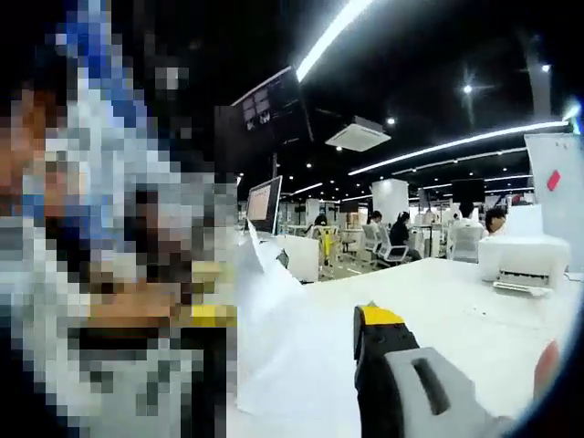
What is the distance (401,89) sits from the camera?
202.7 cm

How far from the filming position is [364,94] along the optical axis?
91.98 inches

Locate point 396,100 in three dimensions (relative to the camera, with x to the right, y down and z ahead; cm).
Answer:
(167.7, -195.6, 231.7)

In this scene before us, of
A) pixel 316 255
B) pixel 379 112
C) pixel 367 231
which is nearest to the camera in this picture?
pixel 316 255

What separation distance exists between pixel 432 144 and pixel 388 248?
2.834 meters

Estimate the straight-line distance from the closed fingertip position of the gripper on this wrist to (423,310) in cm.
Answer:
40.2

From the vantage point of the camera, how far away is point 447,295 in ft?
1.274

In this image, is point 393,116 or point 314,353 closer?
point 314,353

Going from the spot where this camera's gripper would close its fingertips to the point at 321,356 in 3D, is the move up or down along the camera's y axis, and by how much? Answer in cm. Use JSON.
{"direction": "down", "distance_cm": 15.6}

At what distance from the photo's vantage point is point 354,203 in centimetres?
551.7

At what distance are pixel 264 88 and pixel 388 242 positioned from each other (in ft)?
9.483

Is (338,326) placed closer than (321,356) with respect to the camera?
No

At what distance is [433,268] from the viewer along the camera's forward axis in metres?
0.673

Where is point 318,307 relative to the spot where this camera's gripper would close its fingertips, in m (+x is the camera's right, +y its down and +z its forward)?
(0.053, 0.156, 0.306)

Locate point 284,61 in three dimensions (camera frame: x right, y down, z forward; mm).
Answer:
(-106, -1981, 1762)

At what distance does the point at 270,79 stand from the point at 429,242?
3819 millimetres

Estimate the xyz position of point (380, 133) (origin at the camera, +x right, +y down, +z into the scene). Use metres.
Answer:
(1.569, -1.582, 2.939)

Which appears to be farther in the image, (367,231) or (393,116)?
(367,231)

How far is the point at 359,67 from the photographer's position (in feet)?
5.840

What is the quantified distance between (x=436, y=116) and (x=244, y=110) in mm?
3531

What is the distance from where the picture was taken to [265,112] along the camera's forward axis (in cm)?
73.2

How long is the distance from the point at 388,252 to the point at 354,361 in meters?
2.929

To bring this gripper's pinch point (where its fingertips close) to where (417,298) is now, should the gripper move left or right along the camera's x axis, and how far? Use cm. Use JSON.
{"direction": "right", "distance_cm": 33.0}

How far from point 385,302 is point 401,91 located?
308.4 cm

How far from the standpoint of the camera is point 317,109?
286.8cm

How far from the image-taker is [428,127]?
2.765 m

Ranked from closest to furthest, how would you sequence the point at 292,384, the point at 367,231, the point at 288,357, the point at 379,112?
1. the point at 292,384
2. the point at 288,357
3. the point at 379,112
4. the point at 367,231
